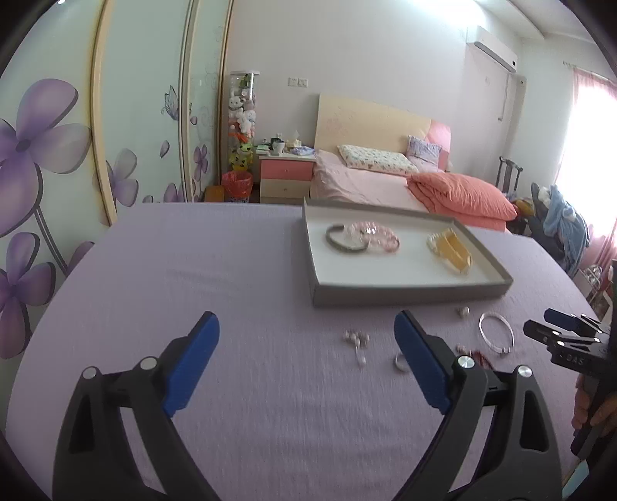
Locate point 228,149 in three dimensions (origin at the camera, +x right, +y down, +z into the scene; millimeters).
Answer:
(-706, -899, 1875)

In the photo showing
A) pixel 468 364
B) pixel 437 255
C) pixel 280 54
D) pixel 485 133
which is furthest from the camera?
pixel 485 133

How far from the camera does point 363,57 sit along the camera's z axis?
1.606 m

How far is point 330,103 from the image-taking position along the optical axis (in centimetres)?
182.2

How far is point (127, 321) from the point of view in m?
0.189

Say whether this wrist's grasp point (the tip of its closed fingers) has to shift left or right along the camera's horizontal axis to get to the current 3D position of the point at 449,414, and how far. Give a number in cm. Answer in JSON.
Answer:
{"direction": "right", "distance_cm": 4.0}

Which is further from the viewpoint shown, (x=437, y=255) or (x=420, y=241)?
(x=420, y=241)

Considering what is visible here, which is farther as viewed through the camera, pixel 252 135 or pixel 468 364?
pixel 252 135

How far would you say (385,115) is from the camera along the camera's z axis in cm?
190.7

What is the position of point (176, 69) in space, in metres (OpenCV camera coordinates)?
(-0.704, -0.970, 0.836)

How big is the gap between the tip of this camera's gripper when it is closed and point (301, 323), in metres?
0.105

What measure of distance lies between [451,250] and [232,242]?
1.108 feet

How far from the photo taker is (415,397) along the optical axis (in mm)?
167

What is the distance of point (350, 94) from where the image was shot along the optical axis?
1.828 m

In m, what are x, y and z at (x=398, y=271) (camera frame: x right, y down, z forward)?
(0.127, 0.028, 0.314)

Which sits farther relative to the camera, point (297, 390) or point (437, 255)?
point (437, 255)

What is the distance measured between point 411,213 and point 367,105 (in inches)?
76.80

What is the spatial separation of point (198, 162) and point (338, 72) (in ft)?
4.823

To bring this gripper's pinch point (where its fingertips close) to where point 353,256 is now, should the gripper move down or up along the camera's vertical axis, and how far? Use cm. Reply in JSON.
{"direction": "up", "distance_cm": 2.7}

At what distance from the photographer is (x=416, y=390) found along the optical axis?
0.172 m

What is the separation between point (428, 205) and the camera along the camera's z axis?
135.5cm

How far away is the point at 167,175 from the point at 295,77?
1455mm

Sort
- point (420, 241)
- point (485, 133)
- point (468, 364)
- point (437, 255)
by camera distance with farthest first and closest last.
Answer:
point (485, 133) > point (420, 241) > point (437, 255) > point (468, 364)

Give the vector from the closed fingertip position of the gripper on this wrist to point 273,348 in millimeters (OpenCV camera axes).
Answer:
(-31, 54, 71)

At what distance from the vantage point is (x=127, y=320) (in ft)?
0.622

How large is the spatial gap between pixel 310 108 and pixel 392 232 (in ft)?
6.478

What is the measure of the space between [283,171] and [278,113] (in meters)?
0.593
